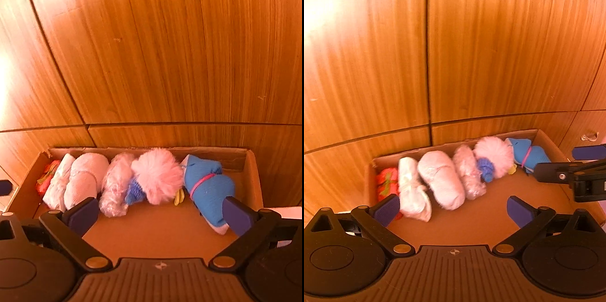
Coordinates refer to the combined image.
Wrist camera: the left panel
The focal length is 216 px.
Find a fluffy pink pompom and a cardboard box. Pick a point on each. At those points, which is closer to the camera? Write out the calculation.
Fluffy pink pompom: at (157, 177), depth ≈ 24.4 cm
Cardboard box: at (254, 184), depth ≈ 21.6 cm
Comparison: 21.6 < 24.4
Answer: cardboard box
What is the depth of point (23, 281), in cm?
4.0
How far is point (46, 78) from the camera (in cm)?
20.5
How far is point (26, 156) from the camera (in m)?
0.317
